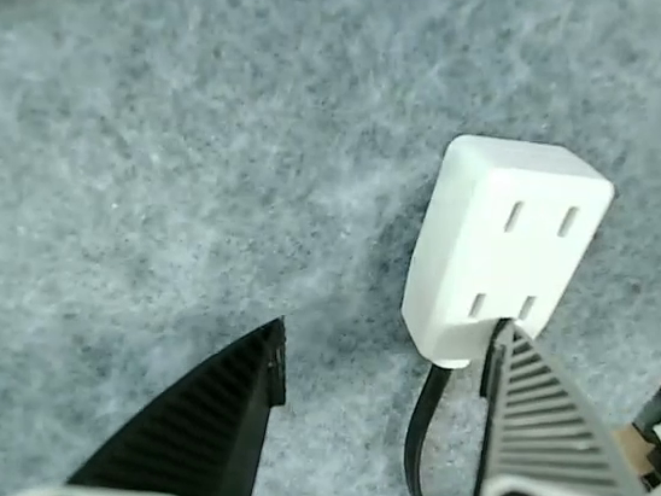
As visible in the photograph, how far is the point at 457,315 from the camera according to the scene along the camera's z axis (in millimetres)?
116

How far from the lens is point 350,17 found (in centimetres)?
9.8

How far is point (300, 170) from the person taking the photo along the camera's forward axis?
0.364ft

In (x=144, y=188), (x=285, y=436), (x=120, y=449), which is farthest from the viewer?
(x=285, y=436)

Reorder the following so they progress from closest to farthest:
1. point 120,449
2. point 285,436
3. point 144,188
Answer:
point 120,449
point 144,188
point 285,436

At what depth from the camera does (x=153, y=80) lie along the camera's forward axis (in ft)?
0.319

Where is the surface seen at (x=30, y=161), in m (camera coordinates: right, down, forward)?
(-0.056, -0.016, 0.100)

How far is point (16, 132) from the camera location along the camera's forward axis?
0.320ft

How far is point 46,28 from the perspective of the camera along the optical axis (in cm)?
9.0

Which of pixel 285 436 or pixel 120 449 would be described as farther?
pixel 285 436

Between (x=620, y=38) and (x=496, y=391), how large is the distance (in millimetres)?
72

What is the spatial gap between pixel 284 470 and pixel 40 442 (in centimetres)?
6.6

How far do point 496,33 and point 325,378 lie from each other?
3.53 inches

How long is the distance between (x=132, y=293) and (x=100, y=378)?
0.026 meters

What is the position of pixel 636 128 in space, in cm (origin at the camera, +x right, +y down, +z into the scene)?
(6.5, -2.5, 11.9)

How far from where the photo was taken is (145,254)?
0.114m

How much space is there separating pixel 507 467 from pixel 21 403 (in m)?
0.111

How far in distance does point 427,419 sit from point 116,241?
0.096 meters

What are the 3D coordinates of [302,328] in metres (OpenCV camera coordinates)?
(-0.007, 0.020, 0.132)

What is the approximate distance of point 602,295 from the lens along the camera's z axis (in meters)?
0.142

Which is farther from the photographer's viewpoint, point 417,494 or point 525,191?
point 417,494

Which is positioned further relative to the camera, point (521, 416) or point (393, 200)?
point (393, 200)

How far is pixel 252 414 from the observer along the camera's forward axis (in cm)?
10.3
